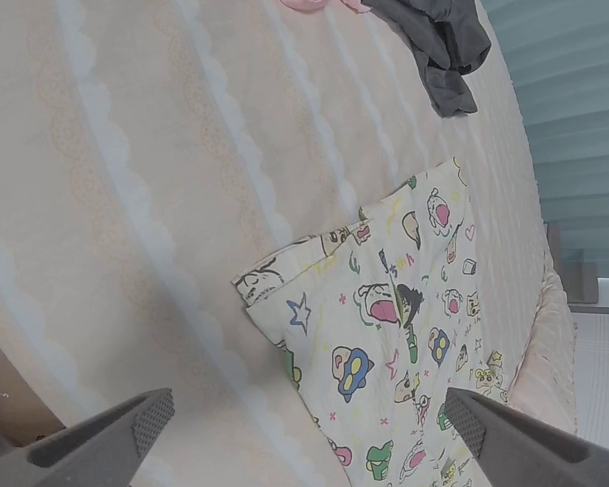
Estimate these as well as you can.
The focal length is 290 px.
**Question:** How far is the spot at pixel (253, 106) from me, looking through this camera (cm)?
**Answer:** Around 18.8 centimeters

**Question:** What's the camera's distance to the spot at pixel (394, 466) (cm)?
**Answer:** Around 26.1 centimeters

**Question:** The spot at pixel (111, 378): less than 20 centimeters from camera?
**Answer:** Yes

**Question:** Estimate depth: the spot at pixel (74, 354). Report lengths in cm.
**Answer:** Around 11.5 centimeters

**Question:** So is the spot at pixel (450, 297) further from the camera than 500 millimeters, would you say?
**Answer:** No

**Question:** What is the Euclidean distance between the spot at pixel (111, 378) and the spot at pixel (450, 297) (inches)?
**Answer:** Around 14.7 inches

